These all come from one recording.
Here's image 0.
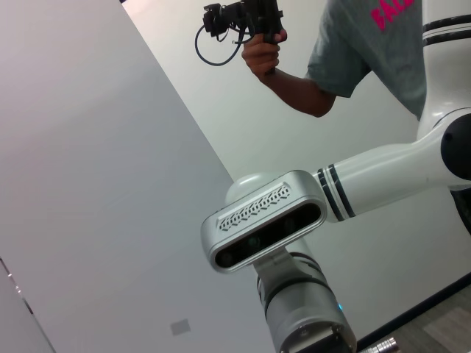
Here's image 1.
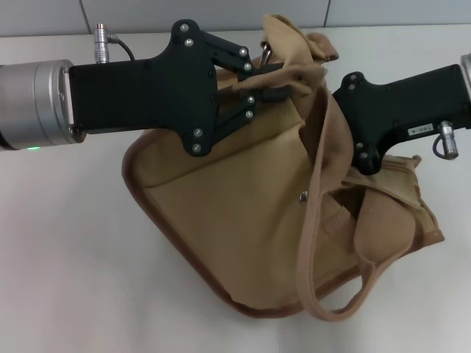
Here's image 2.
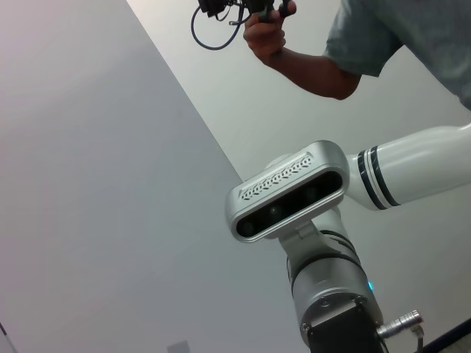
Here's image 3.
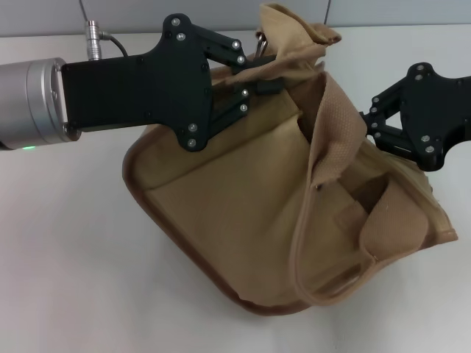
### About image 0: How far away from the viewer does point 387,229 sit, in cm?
245cm.

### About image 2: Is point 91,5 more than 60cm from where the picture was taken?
Yes.

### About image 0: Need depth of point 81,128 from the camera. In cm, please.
81cm.

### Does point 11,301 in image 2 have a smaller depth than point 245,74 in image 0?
Yes.

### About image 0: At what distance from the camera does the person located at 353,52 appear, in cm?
84cm.

